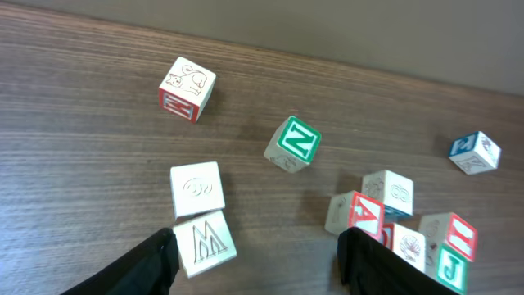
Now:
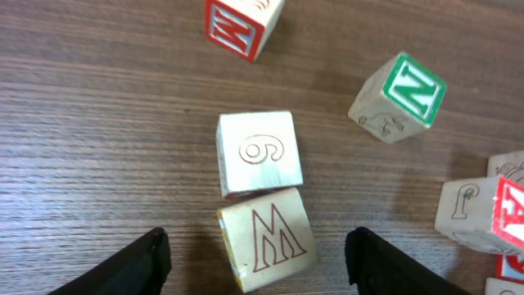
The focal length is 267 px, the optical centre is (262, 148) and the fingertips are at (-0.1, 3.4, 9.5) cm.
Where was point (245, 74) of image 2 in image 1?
[189, 132]
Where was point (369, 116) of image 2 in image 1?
[275, 157]
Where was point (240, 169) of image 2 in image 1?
[184, 200]
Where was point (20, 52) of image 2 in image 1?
[26, 128]
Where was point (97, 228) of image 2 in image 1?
[88, 246]
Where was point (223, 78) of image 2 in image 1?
[174, 136]
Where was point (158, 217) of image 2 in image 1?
[132, 235]
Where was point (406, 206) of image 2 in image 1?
[305, 215]
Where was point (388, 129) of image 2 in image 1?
[288, 165]
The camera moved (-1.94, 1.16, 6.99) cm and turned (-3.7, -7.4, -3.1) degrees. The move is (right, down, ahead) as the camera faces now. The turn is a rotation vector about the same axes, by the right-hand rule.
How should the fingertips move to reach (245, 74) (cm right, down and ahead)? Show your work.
Same point in image 1: (189, 132)
Lens distortion: small
With the camera's turn undone = (189, 132) rotated by (3.7, 7.4, 3.1) degrees = (226, 112)
Parallax in y = 112 - 74 = 38 px
Pixels from centre = 112 - 148 = -36 px
Depth = (focal length * move down - pixels from centre * move ahead) / parallax = (267 * 1.16 - (-36) * 6.99) / 38 = (309.72 - (-251.64)) / 38 = 561.36 / 38 = 14.8 cm
Right of the camera = (x - centre x) * depth / focal length = (245 - 262) * 14.8 / 267 = -0.9 cm
Down from the camera = (y - centre y) * depth / focal length = (74 - 148) * 14.8 / 267 = -4.1 cm
From the fingertips = (right, down, depth) - fingertips = (-0.9, -4.1, 14.8) - (-0.1, 3.4, 9.5) = (-0.8, -7.5, 5.3) cm
Would the fingertips close on that exact spot? no
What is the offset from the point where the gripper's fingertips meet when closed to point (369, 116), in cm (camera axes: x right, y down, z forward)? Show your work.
Same point in image 1: (275, 157)
Lens distortion: small
With the camera's turn undone = (275, 157) rotated by (3.7, 7.4, 3.1) degrees = (310, 141)
Parallax in x = 310 - 369 = -59 px
Pixels from centre = 310 - 262 = 48 px
Depth = (focal length * move right - pixels from centre * move ahead) / parallax = (267 * (-1.94) - 48 * 6.99) / (-59) = (-517.98 - 335.52) / (-59) = -853.5 / (-59) = 14.5 cm
Right of the camera = (x - centre x) * depth / focal length = (369 - 262) * 14.5 / 267 = 5.8 cm
Down from the camera = (y - centre y) * depth / focal length = (116 - 148) * 14.5 / 267 = -1.7 cm
From the fingertips = (right, down, depth) - fingertips = (5.8, -1.7, 14.5) - (-0.1, 3.4, 9.5) = (5.9, -5.1, 5.0) cm
Would the fingertips close on that exact spot? no
